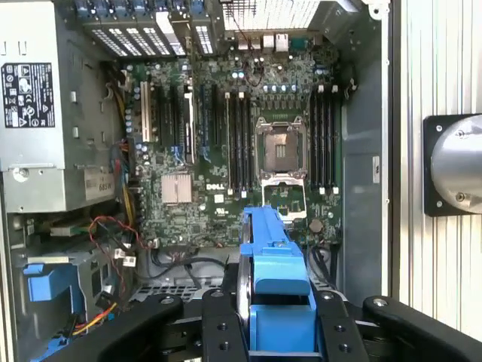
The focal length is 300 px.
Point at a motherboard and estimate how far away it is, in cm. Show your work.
Position in the image: (233, 131)
Endpoints: (135, 148), (340, 140)
Size in the image = sqrt((340 - 135)**2 + (148 - 140)**2) = 205 px
True size ~ 30.5 cm
Distance from the camera = focal length * true size / size in the image = 300 * 30.5 / 205 = 44.6 cm
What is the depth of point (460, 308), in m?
0.487
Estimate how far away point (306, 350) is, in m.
0.097
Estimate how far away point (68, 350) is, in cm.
8.1
